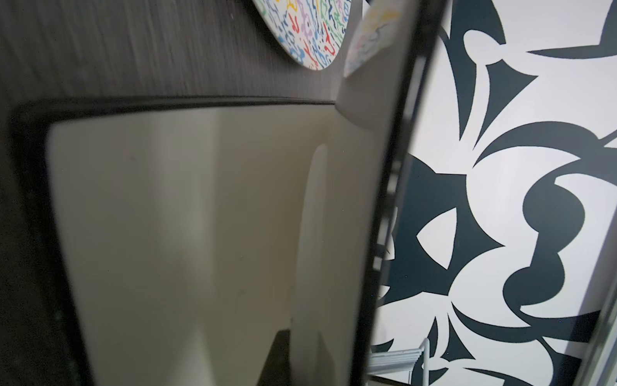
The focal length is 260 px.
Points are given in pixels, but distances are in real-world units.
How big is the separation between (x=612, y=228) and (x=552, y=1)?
1.030 feet

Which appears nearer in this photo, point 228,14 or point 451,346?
point 228,14

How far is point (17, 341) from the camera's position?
0.06 metres

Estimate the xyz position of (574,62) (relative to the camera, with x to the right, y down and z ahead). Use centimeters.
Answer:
(34.8, -15.9, 34.6)

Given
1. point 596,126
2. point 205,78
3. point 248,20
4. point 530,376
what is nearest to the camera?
point 205,78

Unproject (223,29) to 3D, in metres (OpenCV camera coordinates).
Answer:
(-0.038, -0.068, 0.117)

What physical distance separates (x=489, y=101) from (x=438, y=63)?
9.1 cm

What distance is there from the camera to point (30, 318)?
0.204 feet

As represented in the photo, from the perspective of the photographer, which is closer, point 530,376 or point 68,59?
point 68,59

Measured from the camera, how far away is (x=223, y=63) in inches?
4.68

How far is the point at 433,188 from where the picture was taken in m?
0.46

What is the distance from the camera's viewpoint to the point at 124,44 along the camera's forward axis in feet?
0.26

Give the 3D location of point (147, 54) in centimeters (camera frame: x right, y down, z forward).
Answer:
(-5.3, -4.2, 8.5)

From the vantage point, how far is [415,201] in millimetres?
472

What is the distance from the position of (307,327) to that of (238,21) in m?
0.13

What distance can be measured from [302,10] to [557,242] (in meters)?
0.50

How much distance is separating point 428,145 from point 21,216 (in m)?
0.47

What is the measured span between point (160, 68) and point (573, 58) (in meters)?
0.49

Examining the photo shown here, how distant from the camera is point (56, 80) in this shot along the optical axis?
6.4 cm

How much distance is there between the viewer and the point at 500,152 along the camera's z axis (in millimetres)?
406

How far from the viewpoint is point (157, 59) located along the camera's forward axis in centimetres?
8.9

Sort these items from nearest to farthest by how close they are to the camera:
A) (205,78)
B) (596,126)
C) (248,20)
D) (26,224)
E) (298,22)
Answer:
(26,224), (205,78), (248,20), (298,22), (596,126)

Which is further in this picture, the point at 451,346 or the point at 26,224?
the point at 451,346
